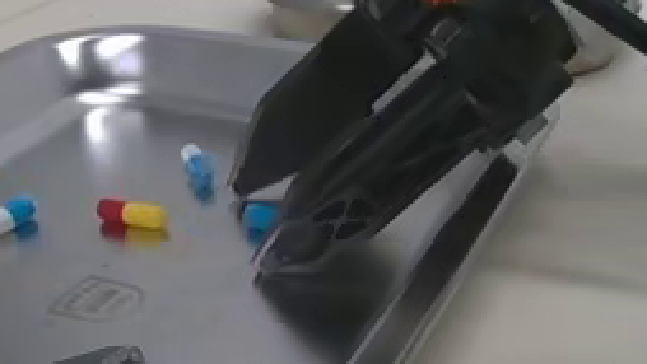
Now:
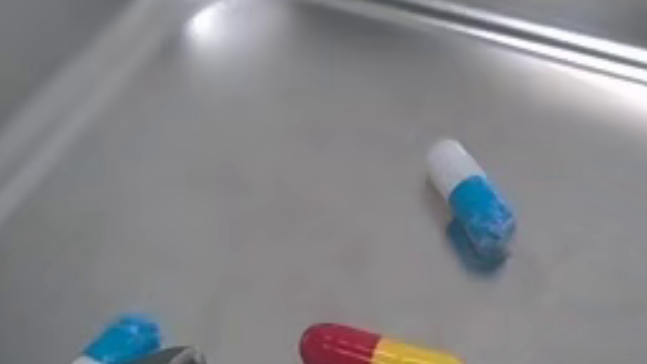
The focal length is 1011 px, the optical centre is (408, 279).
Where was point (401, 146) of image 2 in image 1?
[175, 155]
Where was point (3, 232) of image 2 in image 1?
out of view
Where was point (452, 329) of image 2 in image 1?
[171, 208]
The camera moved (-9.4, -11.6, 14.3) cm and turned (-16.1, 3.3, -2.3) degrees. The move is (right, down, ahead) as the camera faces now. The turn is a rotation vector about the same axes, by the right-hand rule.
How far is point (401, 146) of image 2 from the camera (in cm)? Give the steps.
In image 1: (175, 155)
Lens distortion: small
With the camera's turn undone = (175, 155) rotated by (16.1, -3.3, 2.3) degrees = (103, -169)
Shift in y = -169 - 146 = -315 px
Pixels from centre = -169 - 279 = -448 px
Depth = (focal length * move down - pixels from centre * move ahead) / shift = (1011 * (-11.6) - (-448) * 14.3) / (-315) = (-11727.6 - (-6406.4)) / (-315) = -5321.2 / (-315) = 16.9 cm
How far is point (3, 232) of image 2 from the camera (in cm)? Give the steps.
In image 1: out of view, so can't triangulate
Depth ≈ 15.0 cm
